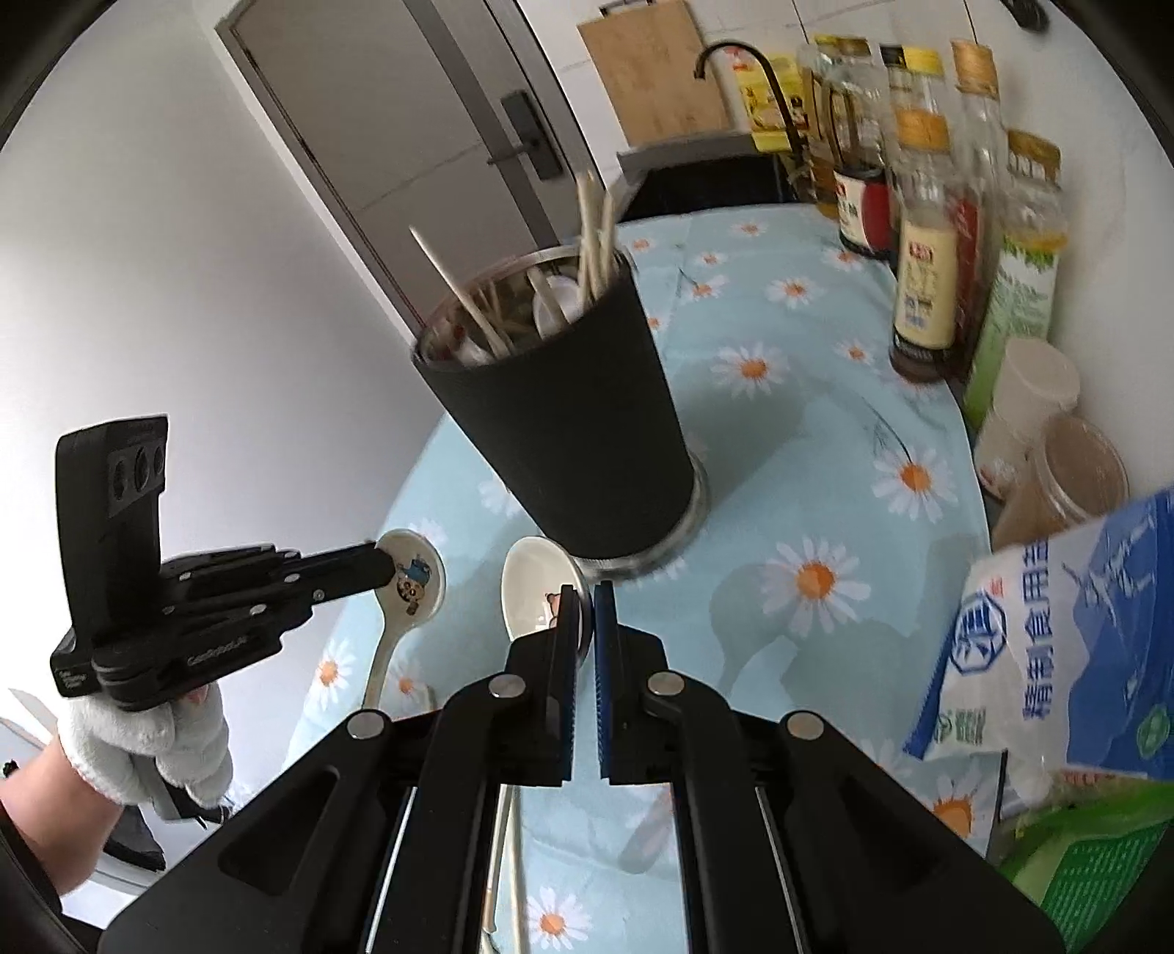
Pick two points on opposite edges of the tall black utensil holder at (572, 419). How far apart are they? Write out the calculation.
Actual size ≈ 9.4 cm
Opposite edges: (493, 467), (671, 399)
Size in the image = √((671 - 493)² + (467 - 399)²) = 191 px
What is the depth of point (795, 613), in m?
0.22
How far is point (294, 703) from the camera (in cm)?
120.0
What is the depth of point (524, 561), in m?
0.14
